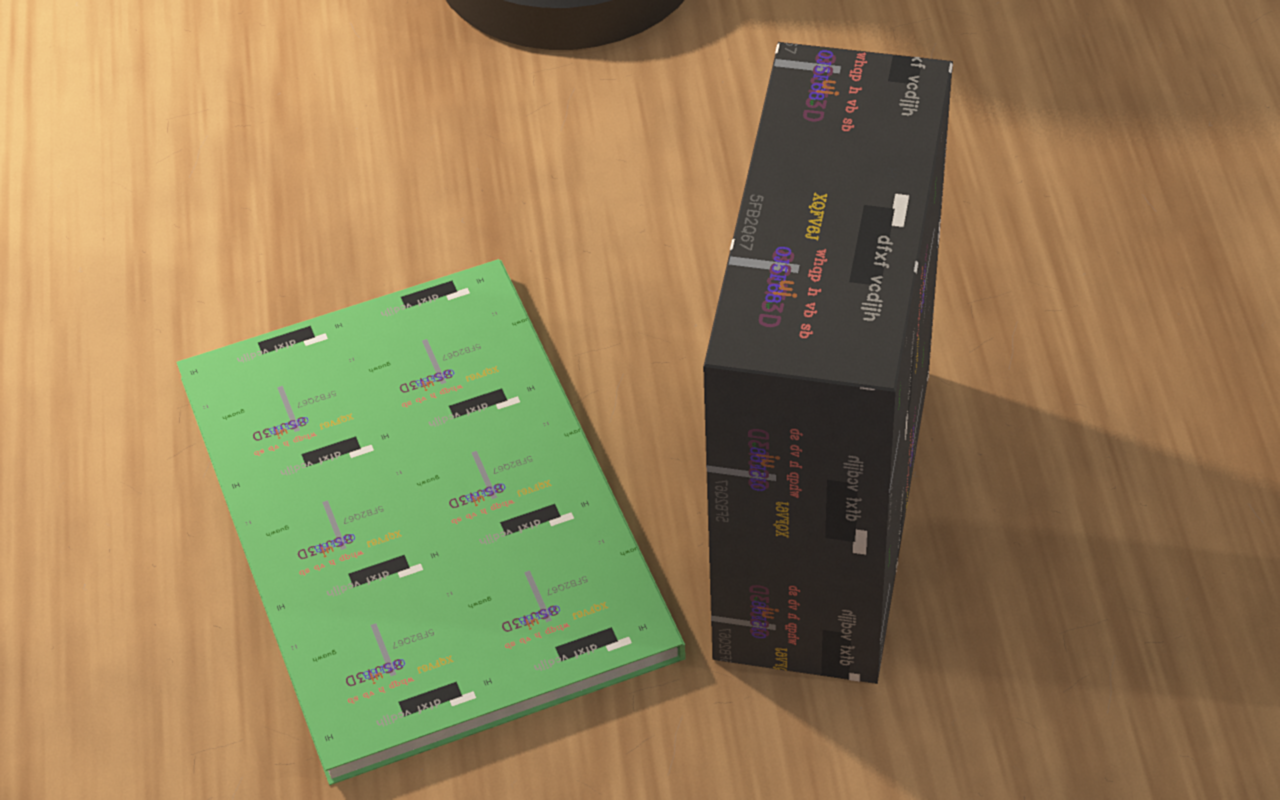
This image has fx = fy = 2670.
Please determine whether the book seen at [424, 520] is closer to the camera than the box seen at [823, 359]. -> nope
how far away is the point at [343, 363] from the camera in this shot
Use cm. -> about 112.7 cm
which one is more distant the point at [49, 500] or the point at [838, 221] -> the point at [49, 500]
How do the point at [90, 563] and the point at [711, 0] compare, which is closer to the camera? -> the point at [90, 563]
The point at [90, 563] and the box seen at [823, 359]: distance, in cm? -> about 35.0 cm
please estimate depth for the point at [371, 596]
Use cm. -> about 105.4 cm
